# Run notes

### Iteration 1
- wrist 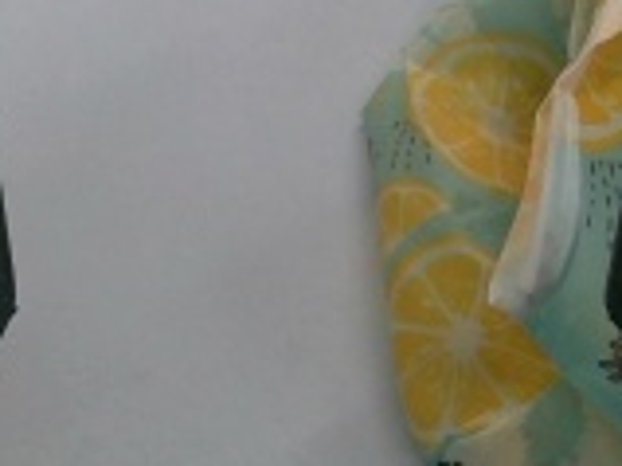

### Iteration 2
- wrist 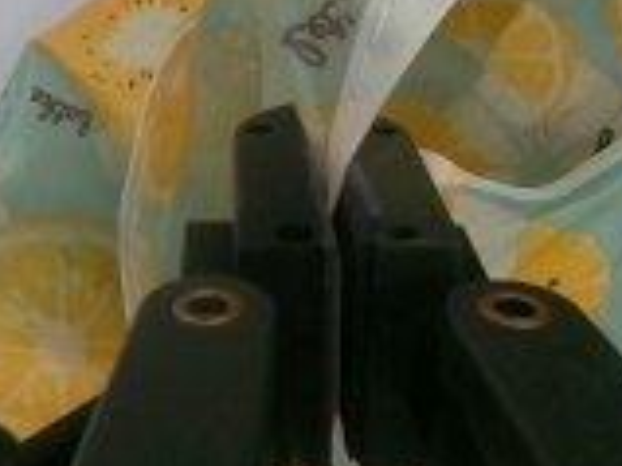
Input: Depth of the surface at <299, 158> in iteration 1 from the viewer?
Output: Approx. 0.232 metres.

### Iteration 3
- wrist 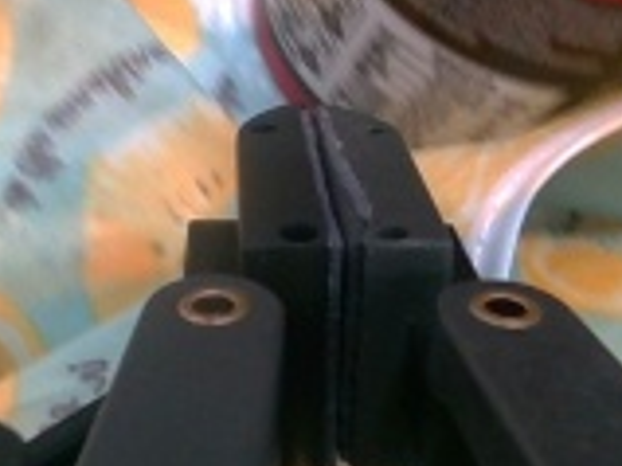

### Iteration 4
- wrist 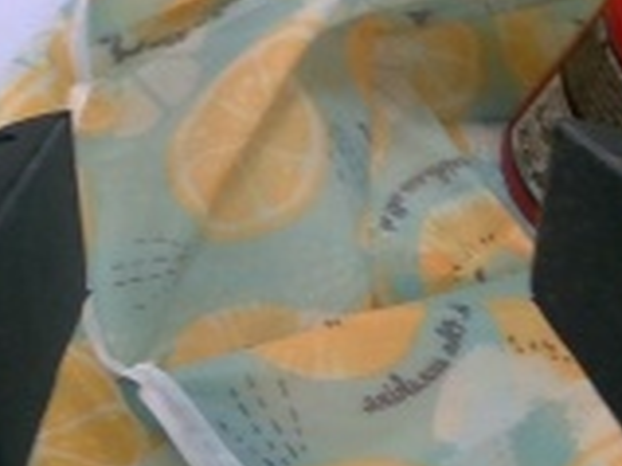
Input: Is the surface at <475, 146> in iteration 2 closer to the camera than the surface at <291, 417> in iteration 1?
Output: Yes.
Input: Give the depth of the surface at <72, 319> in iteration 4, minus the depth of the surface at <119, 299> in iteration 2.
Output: -0.070 metres.
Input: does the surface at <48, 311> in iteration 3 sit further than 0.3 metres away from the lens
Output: No.
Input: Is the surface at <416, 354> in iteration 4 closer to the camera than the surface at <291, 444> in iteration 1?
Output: Yes.
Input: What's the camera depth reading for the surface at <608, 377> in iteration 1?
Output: Approx. 0.155 metres.
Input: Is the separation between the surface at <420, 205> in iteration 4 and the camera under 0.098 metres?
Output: No.
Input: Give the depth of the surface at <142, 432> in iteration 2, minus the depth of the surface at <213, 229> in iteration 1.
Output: -0.158 metres.
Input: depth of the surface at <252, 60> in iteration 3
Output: Approx. 0.133 metres.
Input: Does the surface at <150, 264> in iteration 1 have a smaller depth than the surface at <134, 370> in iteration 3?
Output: No.
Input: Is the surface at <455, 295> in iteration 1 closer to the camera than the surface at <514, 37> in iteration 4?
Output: Yes.
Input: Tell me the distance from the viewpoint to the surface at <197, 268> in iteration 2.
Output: Approx. 0.093 metres.
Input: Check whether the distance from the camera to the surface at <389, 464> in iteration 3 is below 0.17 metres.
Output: Yes.
